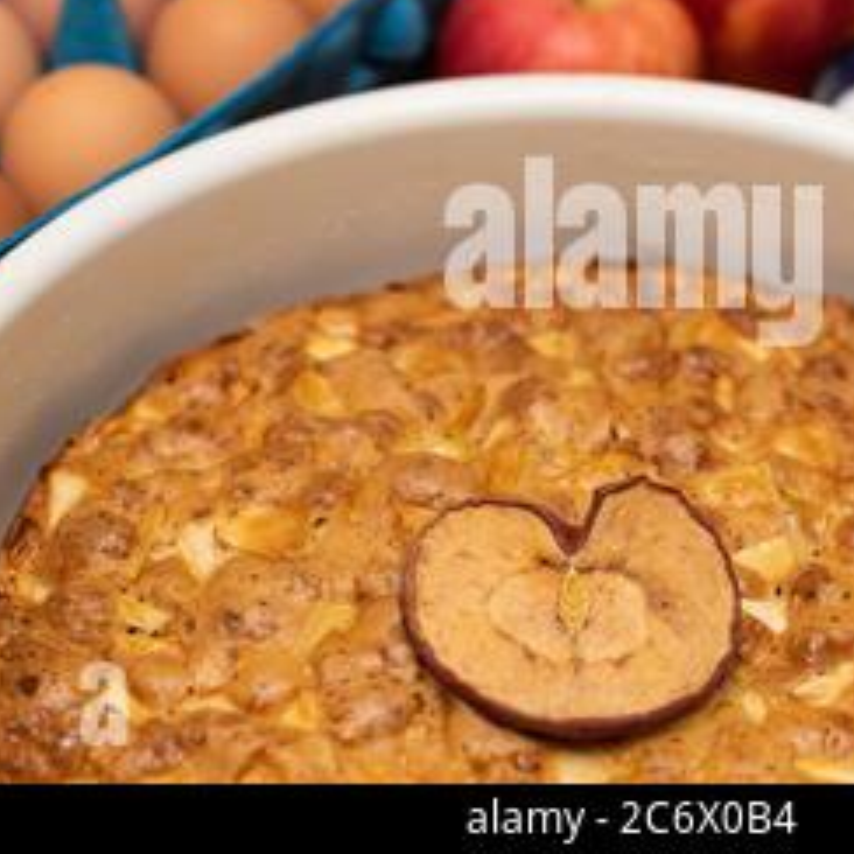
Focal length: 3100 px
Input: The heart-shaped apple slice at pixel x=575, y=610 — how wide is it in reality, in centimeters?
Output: 7.0cm.
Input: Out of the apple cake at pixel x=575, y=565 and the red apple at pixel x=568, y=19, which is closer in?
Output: The apple cake.
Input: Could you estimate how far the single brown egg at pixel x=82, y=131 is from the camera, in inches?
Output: 29.8in.
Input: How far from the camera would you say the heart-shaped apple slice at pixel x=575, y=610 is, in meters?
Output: 0.648m.
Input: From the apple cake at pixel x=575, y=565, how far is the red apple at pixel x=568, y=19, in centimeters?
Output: 20.2cm.
